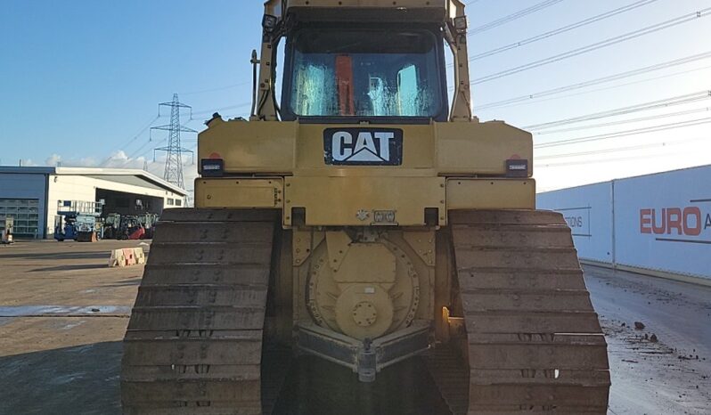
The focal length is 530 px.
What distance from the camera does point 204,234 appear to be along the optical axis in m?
3.54

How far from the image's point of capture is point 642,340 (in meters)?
7.16

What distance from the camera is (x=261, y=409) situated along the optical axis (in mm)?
3012

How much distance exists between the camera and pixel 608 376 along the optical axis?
2971 mm

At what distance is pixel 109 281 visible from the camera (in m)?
14.4

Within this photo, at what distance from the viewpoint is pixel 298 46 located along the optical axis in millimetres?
4203

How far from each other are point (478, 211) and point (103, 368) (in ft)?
15.2

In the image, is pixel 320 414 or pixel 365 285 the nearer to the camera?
pixel 365 285

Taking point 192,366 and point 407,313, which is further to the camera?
point 407,313

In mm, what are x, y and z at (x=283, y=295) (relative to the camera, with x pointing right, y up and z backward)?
(-537, -657, -3936)

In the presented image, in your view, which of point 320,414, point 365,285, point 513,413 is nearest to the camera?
point 513,413

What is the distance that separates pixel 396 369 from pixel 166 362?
282 cm

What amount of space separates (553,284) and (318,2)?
2.56 m

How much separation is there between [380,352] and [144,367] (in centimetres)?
140

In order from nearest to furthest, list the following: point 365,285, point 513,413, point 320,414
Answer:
1. point 513,413
2. point 365,285
3. point 320,414

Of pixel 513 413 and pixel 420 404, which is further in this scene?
pixel 420 404

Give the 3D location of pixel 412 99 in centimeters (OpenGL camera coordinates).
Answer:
(45, 85, -415)

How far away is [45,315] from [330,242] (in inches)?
307

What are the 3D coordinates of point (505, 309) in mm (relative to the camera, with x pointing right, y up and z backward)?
(885, -602, -3102)

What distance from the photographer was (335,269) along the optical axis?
3.62m

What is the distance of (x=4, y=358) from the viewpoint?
6.35m

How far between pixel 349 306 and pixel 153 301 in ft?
4.08

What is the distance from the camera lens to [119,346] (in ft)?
22.6
